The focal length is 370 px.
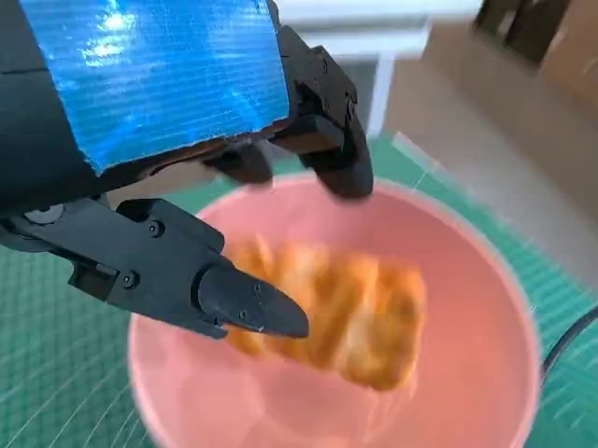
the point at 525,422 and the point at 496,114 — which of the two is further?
the point at 496,114

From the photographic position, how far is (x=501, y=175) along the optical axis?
1499 millimetres

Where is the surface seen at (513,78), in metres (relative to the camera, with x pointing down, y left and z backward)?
(-0.871, -1.272, -2.140)

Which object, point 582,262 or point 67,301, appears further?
point 582,262

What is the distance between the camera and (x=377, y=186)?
0.245m

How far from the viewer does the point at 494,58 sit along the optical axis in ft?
7.790

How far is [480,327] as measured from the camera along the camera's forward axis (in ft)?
0.656

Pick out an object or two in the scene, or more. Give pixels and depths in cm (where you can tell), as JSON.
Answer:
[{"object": "blurred bread", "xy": [348, 316]}, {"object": "bowl", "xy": [488, 348], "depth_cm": 19.0}]

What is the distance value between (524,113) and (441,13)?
1301 mm

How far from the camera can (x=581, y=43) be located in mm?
1882

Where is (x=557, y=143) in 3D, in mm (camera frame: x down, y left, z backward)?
(-380, -1184, -1654)

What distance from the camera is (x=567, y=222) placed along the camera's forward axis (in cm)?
130.9

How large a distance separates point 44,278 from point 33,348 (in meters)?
0.067

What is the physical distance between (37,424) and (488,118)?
205.4cm

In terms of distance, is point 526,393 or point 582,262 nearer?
point 526,393

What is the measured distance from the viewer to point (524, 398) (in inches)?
6.02

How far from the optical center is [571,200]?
54.70 inches

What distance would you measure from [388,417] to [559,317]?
0.167m
